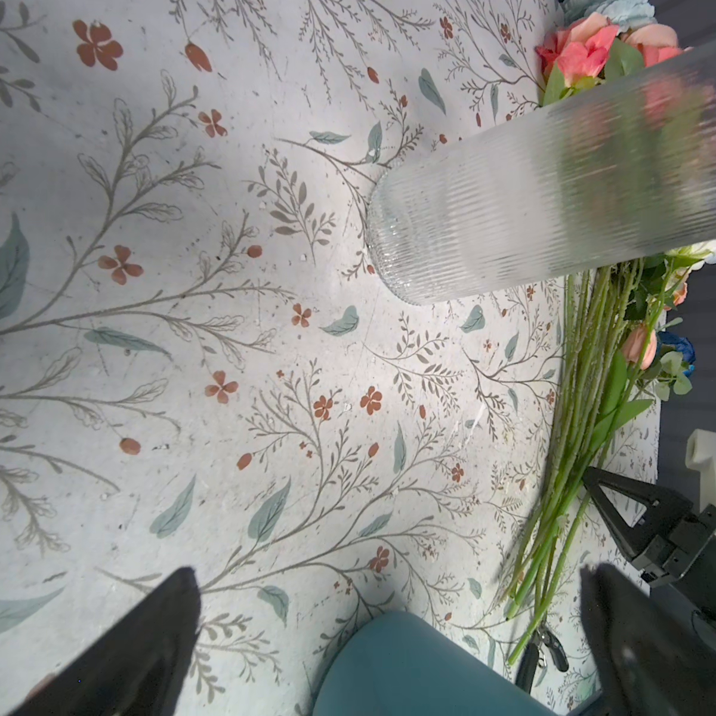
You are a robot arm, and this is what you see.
1. fingertips—the bloom near x=99, y=48 distance? No need to be exact. Use a full sentence.
The gap from the gripper tips to the bloom near x=99, y=48 is around 8 inches.
2. The floral table cover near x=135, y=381 left of the gripper?
yes
3. The floral table cover — depth? No need to be exact. Tell me briefly.
The depth of the floral table cover is 7 inches.
